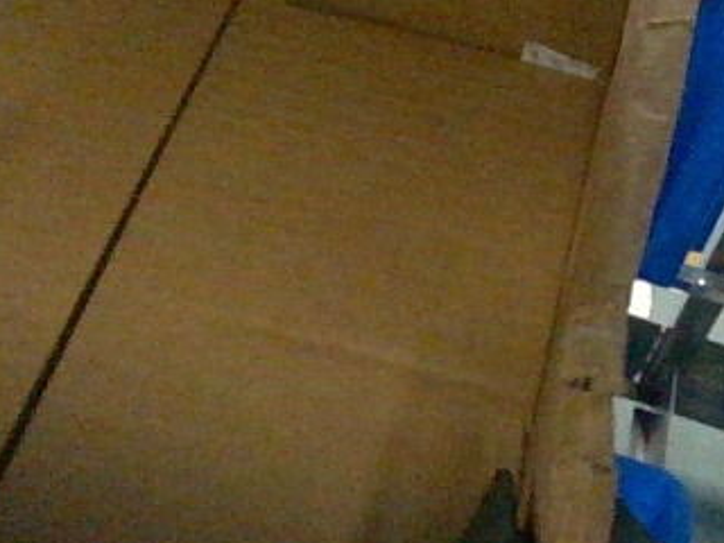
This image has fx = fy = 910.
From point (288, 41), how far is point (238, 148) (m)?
0.051 metres

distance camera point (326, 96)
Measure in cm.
32.0 centimetres

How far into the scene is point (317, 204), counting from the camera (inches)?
11.7 inches

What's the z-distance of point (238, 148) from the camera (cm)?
30.9 centimetres

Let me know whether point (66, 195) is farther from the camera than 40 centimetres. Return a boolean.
false

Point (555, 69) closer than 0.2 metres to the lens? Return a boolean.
false

